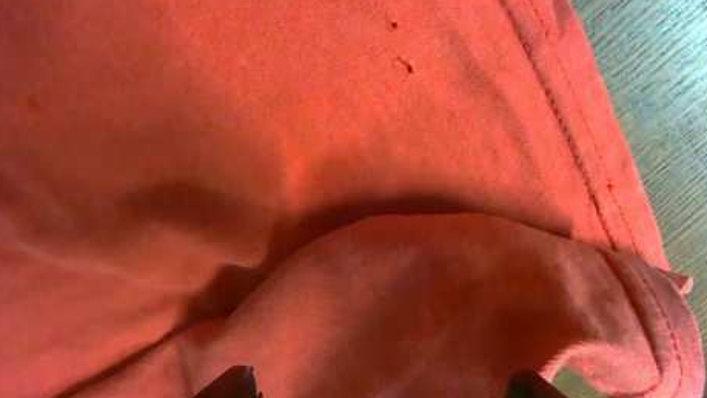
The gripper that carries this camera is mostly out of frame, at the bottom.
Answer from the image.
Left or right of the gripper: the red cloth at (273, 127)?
left
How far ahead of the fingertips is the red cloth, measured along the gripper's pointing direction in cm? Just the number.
7.2
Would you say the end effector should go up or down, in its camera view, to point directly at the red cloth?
up
